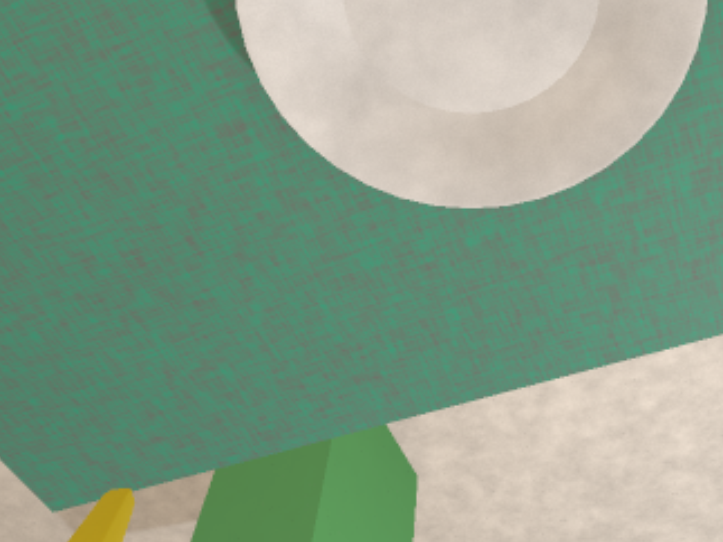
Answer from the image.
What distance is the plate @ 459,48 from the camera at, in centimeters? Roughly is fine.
38 centimeters

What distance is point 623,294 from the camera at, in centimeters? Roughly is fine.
46 centimeters

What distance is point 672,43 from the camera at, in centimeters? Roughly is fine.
35 centimeters

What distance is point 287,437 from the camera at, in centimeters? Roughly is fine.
56 centimeters

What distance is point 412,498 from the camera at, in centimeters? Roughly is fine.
185 centimeters

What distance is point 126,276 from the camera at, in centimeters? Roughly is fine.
49 centimeters

